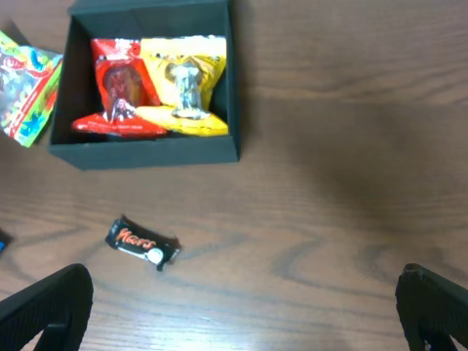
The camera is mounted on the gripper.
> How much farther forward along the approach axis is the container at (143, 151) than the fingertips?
around 25.6cm
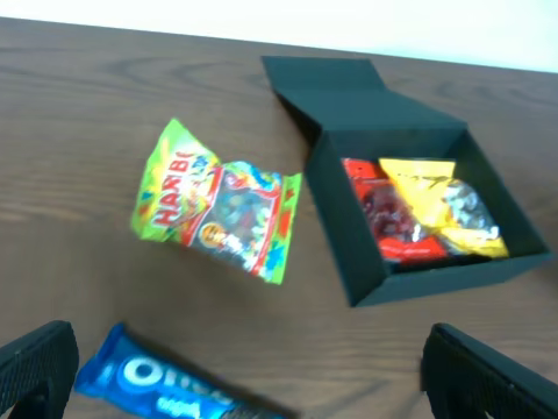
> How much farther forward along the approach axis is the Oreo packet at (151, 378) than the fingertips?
around 12.8cm
